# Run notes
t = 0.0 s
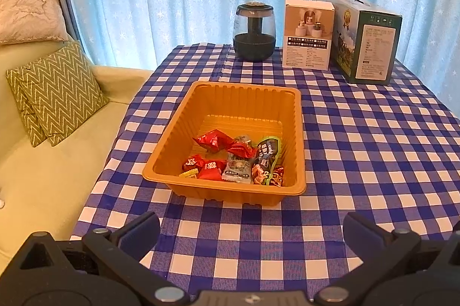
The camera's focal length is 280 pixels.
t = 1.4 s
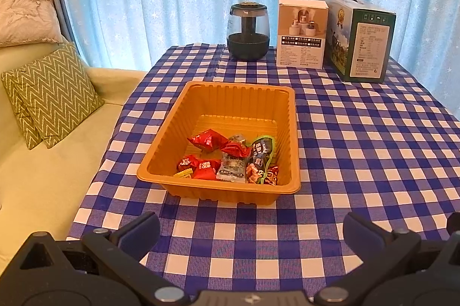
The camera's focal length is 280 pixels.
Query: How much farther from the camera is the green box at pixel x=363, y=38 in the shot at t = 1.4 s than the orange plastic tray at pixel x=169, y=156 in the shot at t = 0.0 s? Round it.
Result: 22 cm
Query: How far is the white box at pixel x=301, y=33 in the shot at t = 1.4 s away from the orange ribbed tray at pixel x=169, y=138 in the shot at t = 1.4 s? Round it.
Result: about 48 cm
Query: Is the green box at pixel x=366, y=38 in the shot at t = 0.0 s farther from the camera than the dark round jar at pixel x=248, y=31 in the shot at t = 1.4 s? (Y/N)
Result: N
